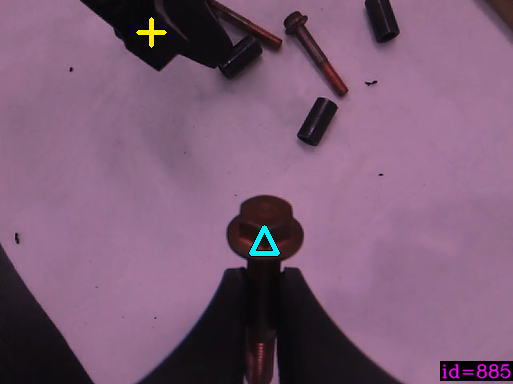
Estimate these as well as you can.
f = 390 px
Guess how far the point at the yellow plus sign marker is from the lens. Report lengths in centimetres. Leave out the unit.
19.4
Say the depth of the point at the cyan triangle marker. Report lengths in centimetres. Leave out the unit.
9.0
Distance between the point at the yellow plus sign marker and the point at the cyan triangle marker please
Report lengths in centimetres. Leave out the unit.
14.6
